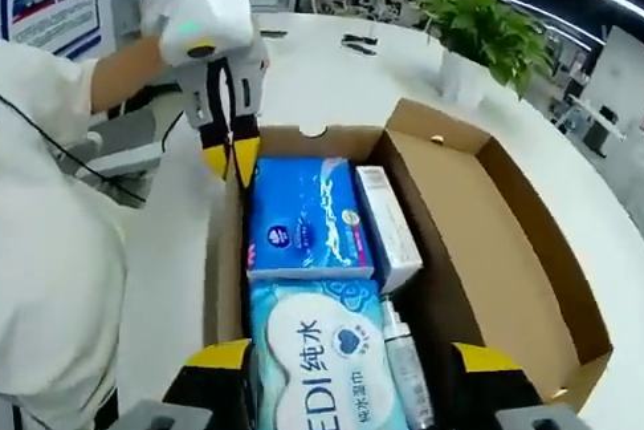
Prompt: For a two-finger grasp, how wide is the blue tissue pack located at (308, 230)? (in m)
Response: roughly 0.094 metres

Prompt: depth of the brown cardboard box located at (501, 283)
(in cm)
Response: roughly 19.6 centimetres

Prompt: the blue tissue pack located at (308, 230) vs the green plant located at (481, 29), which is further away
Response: the green plant

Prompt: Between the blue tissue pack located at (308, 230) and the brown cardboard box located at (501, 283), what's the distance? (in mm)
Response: roughly 163 millimetres

